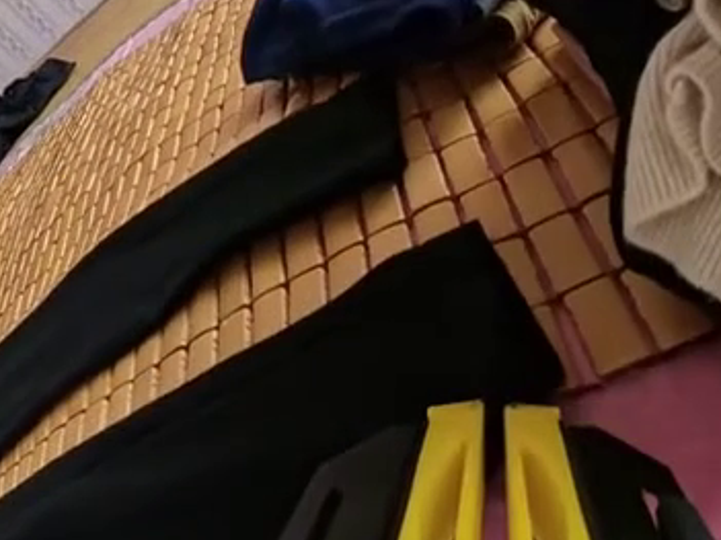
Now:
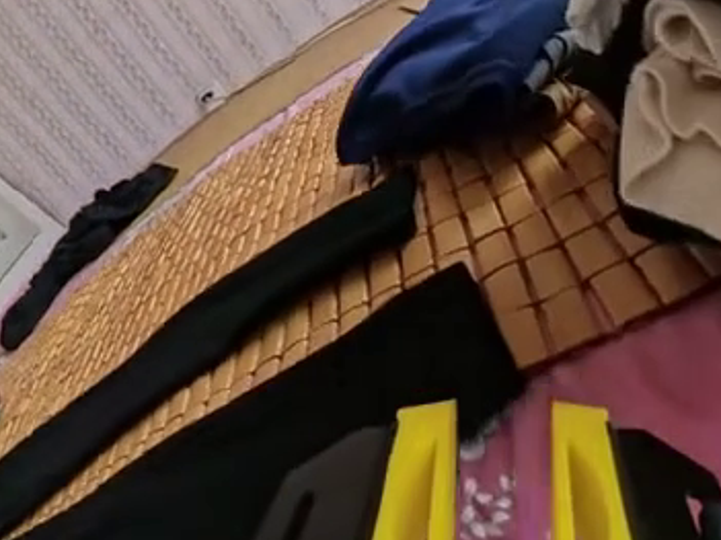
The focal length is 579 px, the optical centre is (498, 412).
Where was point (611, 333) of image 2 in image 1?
[591, 382]
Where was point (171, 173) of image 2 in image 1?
[68, 69]
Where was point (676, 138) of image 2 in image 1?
[715, 177]
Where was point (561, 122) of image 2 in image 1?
[520, 49]
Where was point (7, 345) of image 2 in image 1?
out of view
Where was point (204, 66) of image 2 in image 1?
out of view
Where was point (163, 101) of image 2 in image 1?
out of view
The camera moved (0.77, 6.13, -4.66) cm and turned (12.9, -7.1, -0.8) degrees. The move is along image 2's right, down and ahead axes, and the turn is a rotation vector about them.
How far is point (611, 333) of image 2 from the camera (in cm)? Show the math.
Same point in image 1: (591, 382)
Lens distortion: small
Corrected for the turn = (591, 382) rotated by (-12.9, 7.1, 0.8) degrees = (668, 516)
Disparity in y = 516 − 333 = 183 px
Pixels from centre = 516 − 412 = 104 px
Depth = (focal length × move down − pixels from centre × move ahead) ÷ disparity = (579 × 6.13 − 104 × (-4.66)) ÷ 183 = (3549.27 − (-484.64)) ÷ 183 = 4033.91 ÷ 183 = 22.0 cm
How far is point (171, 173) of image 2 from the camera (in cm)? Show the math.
Same point in image 1: (68, 69)
Lens distortion: too large to triangulate
Depth by eye ≈ 109.1 cm
